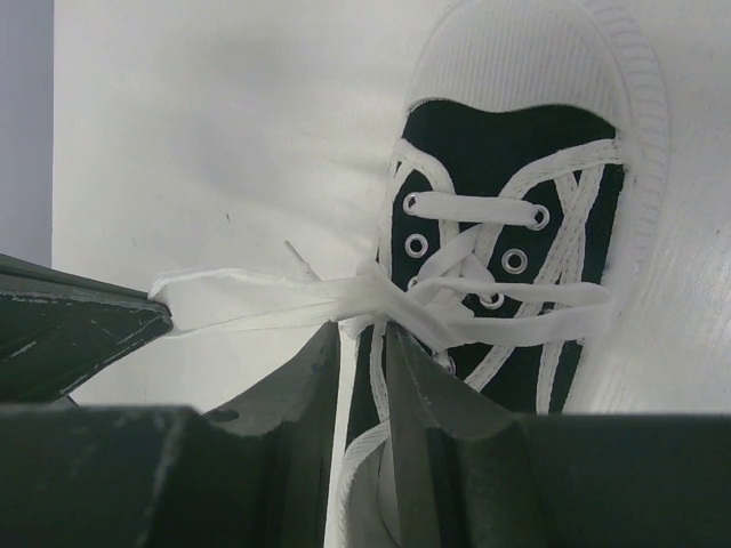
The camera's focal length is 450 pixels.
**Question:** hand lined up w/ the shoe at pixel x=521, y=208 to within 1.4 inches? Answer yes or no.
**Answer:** No.

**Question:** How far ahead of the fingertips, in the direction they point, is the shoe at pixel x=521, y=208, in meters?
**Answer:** Around 0.027 meters to go.

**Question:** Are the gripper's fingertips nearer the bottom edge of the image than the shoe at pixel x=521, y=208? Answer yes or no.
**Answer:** Yes.

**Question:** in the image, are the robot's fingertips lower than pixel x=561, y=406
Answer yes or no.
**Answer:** No.

